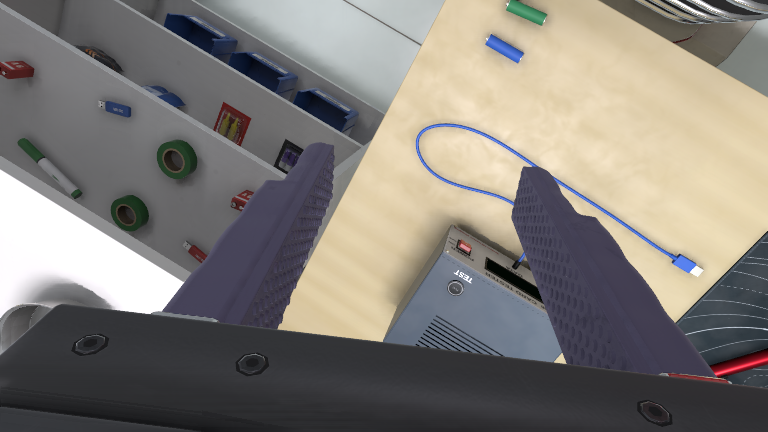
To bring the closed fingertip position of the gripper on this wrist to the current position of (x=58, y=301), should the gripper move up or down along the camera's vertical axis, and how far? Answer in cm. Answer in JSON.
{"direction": "down", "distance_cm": 10.2}

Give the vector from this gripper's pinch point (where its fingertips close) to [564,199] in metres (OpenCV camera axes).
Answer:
(0.046, 0.009, -0.036)

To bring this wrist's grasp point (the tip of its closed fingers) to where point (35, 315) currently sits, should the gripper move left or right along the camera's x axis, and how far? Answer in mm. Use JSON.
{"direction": "left", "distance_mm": 398}

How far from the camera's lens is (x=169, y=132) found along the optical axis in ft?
2.643

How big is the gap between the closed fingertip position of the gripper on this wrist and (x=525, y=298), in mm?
463

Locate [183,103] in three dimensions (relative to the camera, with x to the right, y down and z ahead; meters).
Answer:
(-0.463, -0.260, 1.139)

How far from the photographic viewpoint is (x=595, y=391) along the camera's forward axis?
0.074 meters

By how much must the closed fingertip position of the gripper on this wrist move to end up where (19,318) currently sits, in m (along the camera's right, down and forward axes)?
(-0.408, 0.124, 0.321)

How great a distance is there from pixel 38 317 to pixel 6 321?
2.9 centimetres

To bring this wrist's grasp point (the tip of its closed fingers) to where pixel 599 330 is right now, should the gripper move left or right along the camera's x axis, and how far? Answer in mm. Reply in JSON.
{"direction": "right", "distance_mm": 32}

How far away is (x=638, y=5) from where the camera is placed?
1.023m

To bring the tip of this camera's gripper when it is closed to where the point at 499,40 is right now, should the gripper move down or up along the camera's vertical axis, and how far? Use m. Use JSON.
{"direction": "up", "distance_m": 0.203}

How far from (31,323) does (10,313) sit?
43 millimetres

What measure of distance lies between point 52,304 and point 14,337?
0.295ft

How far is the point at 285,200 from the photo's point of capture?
147 millimetres

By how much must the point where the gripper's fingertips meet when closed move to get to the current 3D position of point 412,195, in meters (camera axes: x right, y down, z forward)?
(0.025, -0.016, 0.512)

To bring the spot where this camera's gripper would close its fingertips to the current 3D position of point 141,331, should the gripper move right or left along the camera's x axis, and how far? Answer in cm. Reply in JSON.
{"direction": "left", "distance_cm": 5.4}

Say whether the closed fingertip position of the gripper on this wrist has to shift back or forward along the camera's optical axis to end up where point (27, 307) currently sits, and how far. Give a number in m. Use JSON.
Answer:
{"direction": "forward", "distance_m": 0.310}

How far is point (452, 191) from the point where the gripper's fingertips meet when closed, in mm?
502

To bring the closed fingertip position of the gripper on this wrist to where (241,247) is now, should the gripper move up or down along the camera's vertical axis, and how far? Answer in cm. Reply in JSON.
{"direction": "down", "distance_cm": 2.2}
